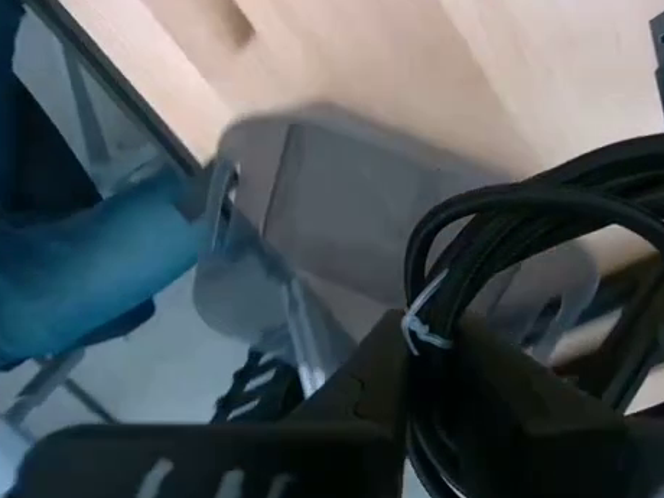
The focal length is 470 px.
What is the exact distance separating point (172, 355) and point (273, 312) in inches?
56.09

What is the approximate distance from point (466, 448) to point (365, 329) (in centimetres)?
29.0

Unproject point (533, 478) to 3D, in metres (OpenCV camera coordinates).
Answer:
(0.023, 0.026, 0.051)

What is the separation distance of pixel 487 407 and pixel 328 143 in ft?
0.837

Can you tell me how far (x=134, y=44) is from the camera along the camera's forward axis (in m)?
0.303

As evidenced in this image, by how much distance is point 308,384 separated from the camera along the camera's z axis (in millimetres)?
300

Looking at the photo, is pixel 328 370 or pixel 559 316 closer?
pixel 559 316

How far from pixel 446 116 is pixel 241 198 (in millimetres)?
153

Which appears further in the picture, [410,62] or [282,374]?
[282,374]

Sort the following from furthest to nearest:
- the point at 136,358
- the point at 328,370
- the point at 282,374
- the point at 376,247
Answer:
the point at 136,358, the point at 282,374, the point at 376,247, the point at 328,370

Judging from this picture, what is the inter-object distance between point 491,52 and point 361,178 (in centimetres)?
10.9

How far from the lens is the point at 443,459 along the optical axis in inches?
3.41

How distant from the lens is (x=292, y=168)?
0.317 m

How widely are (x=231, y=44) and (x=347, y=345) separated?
21.0cm

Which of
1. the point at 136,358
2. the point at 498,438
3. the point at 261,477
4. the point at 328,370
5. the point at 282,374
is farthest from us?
the point at 136,358

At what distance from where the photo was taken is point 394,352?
0.080 metres

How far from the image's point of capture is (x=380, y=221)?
12.61 inches

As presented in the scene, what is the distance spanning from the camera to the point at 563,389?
0.211ft

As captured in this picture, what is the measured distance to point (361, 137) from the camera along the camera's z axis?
29.5 cm

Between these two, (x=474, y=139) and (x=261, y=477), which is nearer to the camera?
(x=261, y=477)

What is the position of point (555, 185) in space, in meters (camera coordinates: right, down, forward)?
(0.039, -0.011, 0.079)

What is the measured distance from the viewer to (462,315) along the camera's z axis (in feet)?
0.318

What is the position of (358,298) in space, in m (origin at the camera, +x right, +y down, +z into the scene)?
(0.021, 0.037, 0.354)
